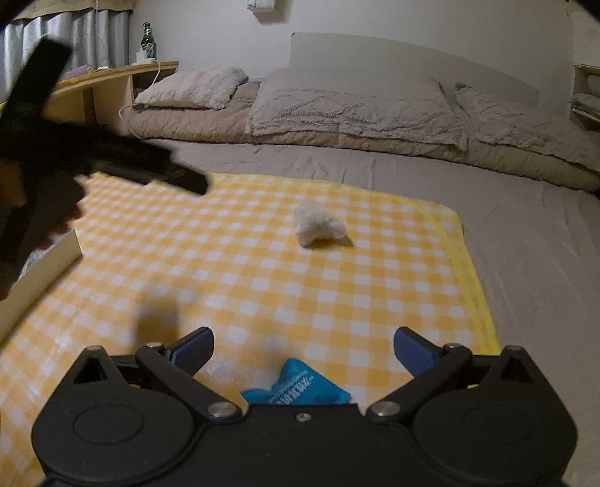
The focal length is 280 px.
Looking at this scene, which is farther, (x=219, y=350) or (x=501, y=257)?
(x=501, y=257)

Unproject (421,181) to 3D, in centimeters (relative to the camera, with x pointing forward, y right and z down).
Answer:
(59.6, 26.7, -18.5)

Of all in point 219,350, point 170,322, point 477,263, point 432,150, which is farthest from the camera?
point 432,150

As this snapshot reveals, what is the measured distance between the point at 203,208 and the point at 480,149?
82.2 cm

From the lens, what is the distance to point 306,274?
334 millimetres

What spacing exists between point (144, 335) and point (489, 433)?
0.294 meters

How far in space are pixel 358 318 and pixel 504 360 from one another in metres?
0.216

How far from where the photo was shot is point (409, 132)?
0.738 meters

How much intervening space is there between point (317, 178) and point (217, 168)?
251mm

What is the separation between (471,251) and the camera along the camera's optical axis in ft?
1.269

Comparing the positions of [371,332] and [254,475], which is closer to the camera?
[254,475]

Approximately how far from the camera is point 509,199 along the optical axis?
557mm

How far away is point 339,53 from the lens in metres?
0.913

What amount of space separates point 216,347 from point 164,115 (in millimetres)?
935

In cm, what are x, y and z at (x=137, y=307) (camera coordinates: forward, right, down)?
(27.5, -19.5, 5.4)

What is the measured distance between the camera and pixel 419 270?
34.8 cm

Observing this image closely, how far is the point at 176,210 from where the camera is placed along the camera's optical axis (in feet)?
1.524

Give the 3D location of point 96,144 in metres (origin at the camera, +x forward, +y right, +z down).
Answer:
(0.117, -0.122, -0.067)

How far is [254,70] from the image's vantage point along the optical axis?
1.004 m

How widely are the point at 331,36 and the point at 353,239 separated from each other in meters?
1.008

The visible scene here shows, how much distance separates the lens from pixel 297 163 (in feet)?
2.147

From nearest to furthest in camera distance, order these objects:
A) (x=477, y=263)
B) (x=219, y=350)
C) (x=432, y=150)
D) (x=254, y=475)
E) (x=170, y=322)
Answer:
(x=254, y=475) < (x=219, y=350) < (x=170, y=322) < (x=477, y=263) < (x=432, y=150)

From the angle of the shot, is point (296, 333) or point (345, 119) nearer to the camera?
point (296, 333)
